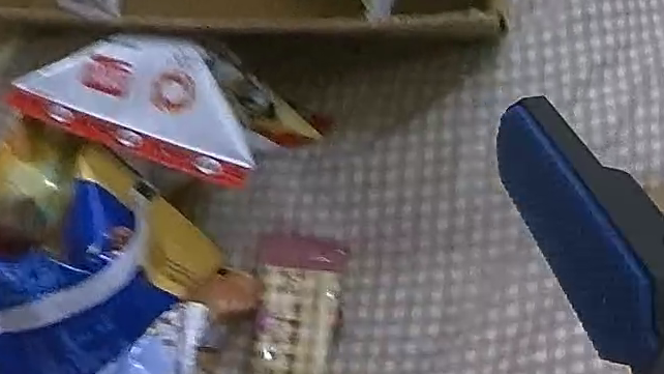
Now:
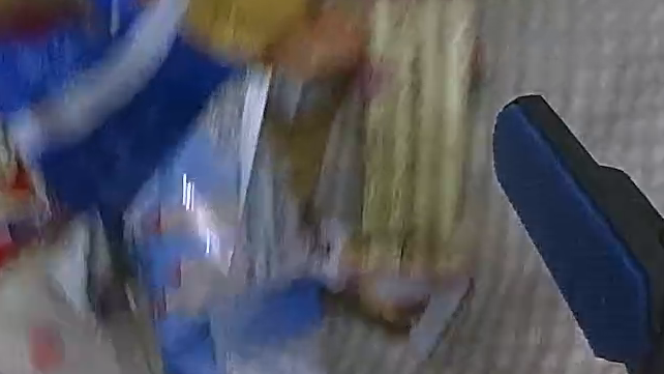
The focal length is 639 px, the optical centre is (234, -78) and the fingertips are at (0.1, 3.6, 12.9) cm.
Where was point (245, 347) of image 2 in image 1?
out of view
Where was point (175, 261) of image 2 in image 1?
out of view
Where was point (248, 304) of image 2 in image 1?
out of view
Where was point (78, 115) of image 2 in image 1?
[48, 306]
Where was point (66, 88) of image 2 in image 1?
[45, 295]
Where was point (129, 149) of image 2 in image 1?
[83, 346]
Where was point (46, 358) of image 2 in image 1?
out of view
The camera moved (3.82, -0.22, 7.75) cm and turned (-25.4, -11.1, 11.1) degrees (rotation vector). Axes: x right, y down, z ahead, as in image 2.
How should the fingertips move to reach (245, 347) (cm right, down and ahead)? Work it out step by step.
Match in image 1: out of view, so can't triangulate
Estimated depth ≈ 11.8 cm
Right of the camera ≈ 0.3 cm
Down from the camera ≈ 9.3 cm
Offset = (right, down, depth) - fingertips = (0.3, 9.3, 11.8) - (0.1, 3.6, 12.9) = (0.2, 5.7, -1.1) cm
Between the fingers? no
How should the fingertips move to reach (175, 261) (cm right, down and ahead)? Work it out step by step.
Match in image 1: out of view, so can't triangulate
Estimated depth ≈ 13.1 cm
Right of the camera ≈ -1.3 cm
Down from the camera ≈ 7.7 cm
Offset = (right, down, depth) - fingertips = (-1.3, 7.7, 13.1) - (0.1, 3.6, 12.9) = (-1.4, 4.1, 0.2) cm
Between the fingers? no
